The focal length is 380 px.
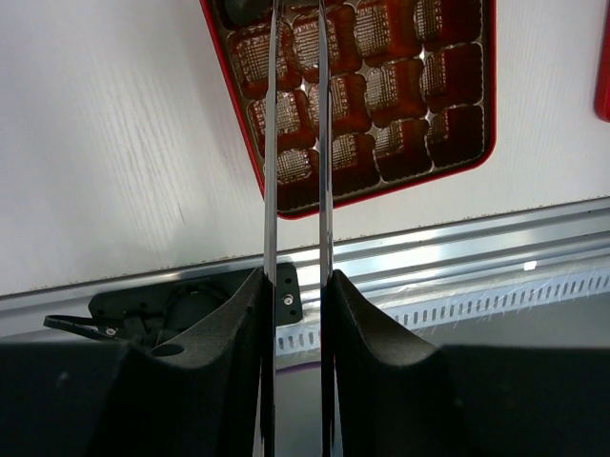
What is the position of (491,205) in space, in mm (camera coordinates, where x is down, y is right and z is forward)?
(-26, 189, 378)

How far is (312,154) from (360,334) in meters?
0.226

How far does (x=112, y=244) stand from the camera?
0.337 meters

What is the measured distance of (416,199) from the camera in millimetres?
363

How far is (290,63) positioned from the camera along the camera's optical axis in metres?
0.282

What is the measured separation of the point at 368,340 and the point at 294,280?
303 millimetres

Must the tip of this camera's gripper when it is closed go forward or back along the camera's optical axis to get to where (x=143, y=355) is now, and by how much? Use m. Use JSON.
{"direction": "back", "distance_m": 0.113}

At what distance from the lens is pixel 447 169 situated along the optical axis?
0.972ft

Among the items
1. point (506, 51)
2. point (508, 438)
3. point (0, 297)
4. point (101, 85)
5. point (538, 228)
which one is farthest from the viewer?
point (538, 228)

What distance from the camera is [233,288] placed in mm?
367

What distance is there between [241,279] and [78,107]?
7.81 inches

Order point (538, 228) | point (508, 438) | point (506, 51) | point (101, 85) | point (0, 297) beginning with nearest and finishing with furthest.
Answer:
point (508, 438), point (101, 85), point (506, 51), point (0, 297), point (538, 228)

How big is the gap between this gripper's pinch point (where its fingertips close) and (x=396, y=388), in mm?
102

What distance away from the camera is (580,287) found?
0.447 metres

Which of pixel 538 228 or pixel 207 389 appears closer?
pixel 207 389

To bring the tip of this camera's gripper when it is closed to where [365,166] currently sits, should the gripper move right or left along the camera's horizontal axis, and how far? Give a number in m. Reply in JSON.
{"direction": "right", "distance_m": 0.052}

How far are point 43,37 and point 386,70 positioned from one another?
251 mm

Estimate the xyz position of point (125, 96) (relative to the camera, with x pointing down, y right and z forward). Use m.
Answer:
(-0.103, -0.139, 0.286)

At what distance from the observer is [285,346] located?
16.24 inches

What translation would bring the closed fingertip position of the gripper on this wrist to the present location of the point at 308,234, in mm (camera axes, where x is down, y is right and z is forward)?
(-14, 6, 213)

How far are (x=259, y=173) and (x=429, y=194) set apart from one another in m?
0.178

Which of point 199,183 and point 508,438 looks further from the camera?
point 199,183

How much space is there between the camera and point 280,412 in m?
0.451

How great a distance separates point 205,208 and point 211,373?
0.299 m

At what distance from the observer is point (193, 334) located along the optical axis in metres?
0.083

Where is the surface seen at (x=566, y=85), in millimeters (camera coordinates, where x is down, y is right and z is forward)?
(-131, 236, 334)

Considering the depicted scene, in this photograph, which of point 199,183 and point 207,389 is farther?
point 199,183
